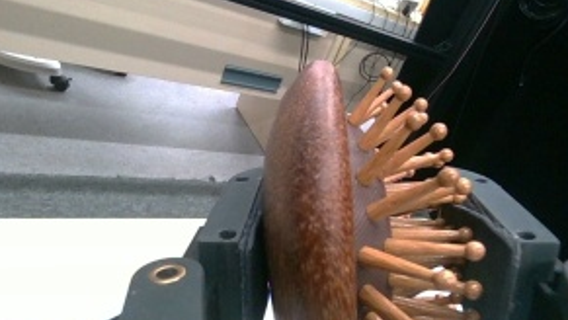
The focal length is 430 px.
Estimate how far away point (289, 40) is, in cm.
137.6
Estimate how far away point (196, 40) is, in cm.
125.6
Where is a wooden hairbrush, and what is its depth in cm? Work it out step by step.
Position in the image: (367, 260)
Edges: (266, 236), (471, 236)
Span in the image = 471 - 266 = 205 px
Physical span ≈ 4.4 cm
Depth = focal length × physical span / span in the image = 430 × 4.4 / 205 = 9.2 cm
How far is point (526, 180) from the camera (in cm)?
129.9
